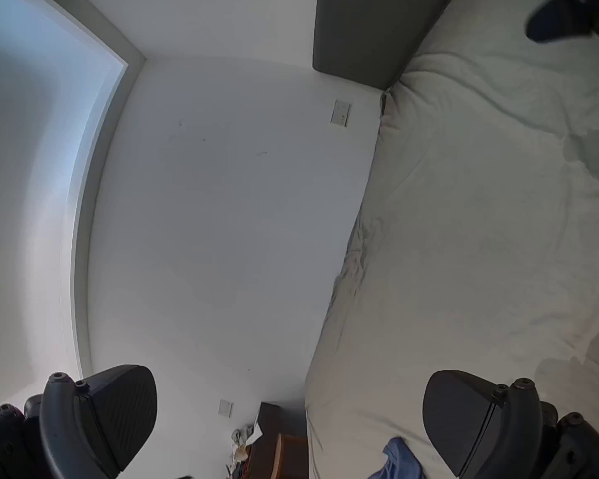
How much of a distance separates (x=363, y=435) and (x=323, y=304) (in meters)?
0.910

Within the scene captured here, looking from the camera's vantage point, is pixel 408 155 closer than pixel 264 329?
Yes

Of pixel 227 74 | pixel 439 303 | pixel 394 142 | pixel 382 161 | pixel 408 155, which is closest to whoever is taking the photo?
pixel 439 303

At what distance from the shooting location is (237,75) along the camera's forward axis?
51.49 inches

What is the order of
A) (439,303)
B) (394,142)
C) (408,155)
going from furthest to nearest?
1. (394,142)
2. (408,155)
3. (439,303)

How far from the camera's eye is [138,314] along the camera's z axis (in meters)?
1.379

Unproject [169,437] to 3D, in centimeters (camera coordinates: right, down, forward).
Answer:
(-117.2, 178.3, 141.2)

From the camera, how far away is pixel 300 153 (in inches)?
52.68

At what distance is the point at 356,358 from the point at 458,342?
49.1cm

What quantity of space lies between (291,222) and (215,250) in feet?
1.606

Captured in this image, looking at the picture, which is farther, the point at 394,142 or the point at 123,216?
the point at 123,216

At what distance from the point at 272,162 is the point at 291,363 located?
126.4cm

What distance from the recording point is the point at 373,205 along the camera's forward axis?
1.097 meters

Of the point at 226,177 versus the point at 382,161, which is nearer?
the point at 382,161

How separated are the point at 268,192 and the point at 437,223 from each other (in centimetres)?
100.4

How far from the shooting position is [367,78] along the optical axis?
118.4 cm

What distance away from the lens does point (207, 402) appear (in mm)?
1405

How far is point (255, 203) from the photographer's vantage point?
1.353 m

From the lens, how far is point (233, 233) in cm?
136.0

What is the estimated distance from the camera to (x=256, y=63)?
4.270ft

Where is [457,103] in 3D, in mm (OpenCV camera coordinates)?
(428, -375, 483)

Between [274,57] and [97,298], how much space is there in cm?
220.0

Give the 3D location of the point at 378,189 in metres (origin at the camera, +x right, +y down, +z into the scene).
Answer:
(0.377, -0.240, 1.082)
